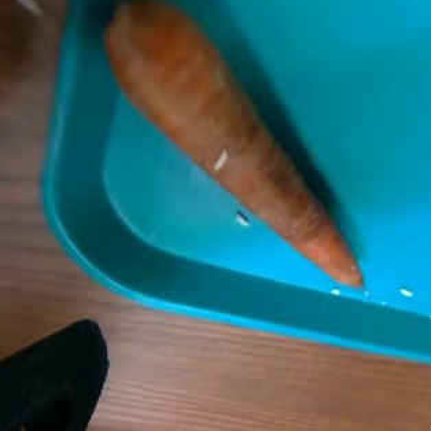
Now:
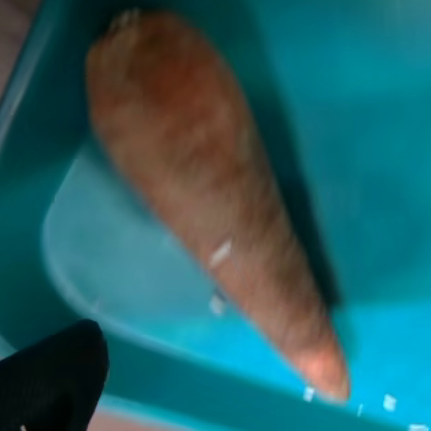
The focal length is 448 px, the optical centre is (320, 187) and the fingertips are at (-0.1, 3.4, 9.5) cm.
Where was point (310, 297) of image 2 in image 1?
[304, 195]
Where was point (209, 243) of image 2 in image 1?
[211, 158]
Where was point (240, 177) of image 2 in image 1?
[220, 102]
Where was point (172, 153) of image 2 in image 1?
[167, 91]
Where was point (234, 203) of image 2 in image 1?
[220, 122]
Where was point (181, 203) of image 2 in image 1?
[183, 129]
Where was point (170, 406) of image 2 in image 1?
[221, 307]
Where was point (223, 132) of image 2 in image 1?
[201, 71]
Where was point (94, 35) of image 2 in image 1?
[105, 24]
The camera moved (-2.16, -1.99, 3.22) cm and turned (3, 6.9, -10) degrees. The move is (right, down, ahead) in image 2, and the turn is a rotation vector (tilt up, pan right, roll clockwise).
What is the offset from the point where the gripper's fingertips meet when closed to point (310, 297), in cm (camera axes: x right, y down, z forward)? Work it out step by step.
Same point in image 1: (304, 195)
Lens distortion: small
Corrected for the turn = (304, 195) rotated by (-3, -6.9, 10) degrees = (246, 211)
Parallax in y = 211 − 297 = -86 px
Pixels from centre = 211 − 187 = 24 px
Depth = (focal length × move down − pixels from centre × move ahead) ÷ parallax = (448 × (-1.99) − 24 × 3.22) ÷ (-86) = (-891.52 − 77.28) ÷ (-86) = -968.8 ÷ (-86) = 11.3 cm
Right of the camera = (x − centre x) × depth ÷ focal length = (310 − 320) × 11.3 ÷ 448 = -0.3 cm
Down from the camera = (y − centre y) × depth ÷ focal length = (297 − 187) × 11.3 ÷ 448 = 2.8 cm
Offset = (right, down, depth) − fingertips = (-0.3, 2.8, 11.3) − (-0.1, 3.4, 9.5) = (-0.2, -0.6, 1.8) cm
Is that point where the fingertips would close? no
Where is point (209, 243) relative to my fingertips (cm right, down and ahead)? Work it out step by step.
Same point in image 1: (211, 158)
Lens distortion: small
Corrected for the turn = (211, 158) rotated by (-3, -6.9, 10) degrees = (158, 157)
Parallax in y = 157 − 243 = -86 px
Pixels from centre = 157 − 187 = -30 px
Depth = (focal length × move down − pixels from centre × move ahead) ÷ parallax = (448 × (-1.99) − (-30) × 3.22) ÷ (-86) = (-891.52 − (-96.6)) ÷ (-86) = -794.92 ÷ (-86) = 9.2 cm
Right of the camera = (x − centre x) × depth ÷ focal length = (209 − 320) × 9.2 ÷ 448 = -2.3 cm
Down from the camera = (y − centre y) × depth ÷ focal length = (243 − 187) × 9.2 ÷ 448 = 1.1 cm
Offset = (right, down, depth) − fingertips = (-2.3, 1.1, 9.2) − (-0.1, 3.4, 9.5) = (-2.2, -2.3, -0.3) cm
Is that point where the fingertips would close? no
